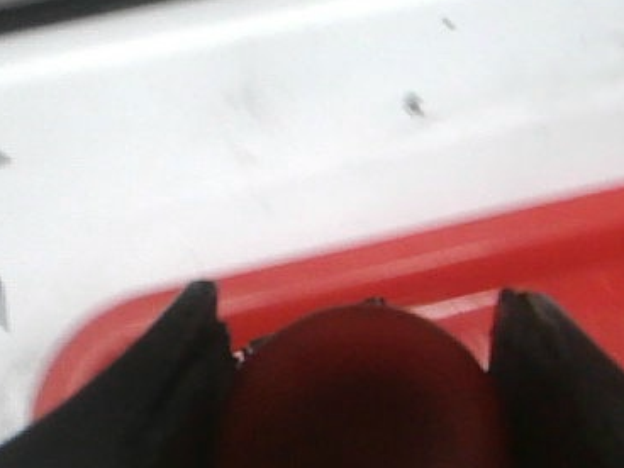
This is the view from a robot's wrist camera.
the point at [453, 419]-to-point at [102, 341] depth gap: 14.9cm.
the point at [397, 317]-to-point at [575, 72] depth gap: 18.3cm.
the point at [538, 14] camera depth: 29.7cm.
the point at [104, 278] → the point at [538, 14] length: 18.1cm.
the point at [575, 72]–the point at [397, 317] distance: 21.3cm.
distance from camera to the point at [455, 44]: 29.7cm.
